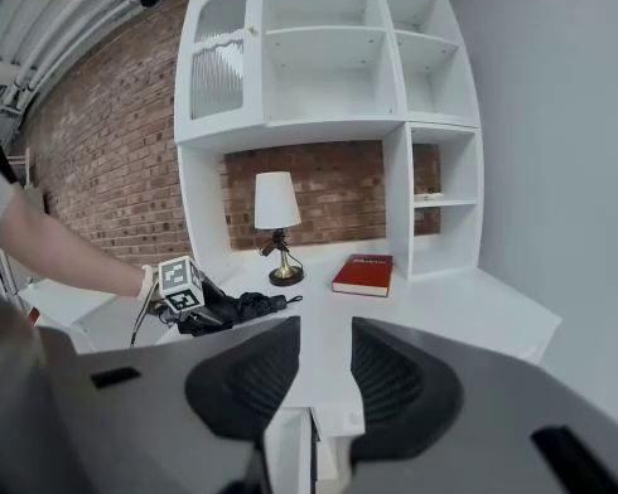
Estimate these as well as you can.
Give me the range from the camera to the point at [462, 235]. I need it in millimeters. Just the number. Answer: 614
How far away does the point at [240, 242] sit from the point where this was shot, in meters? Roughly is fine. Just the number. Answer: 0.92
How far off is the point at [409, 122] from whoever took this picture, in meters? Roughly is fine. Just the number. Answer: 0.45
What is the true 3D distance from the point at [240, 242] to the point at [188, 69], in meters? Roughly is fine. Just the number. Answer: 0.74
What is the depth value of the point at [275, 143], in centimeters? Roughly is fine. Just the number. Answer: 67
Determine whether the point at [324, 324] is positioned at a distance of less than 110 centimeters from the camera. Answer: yes
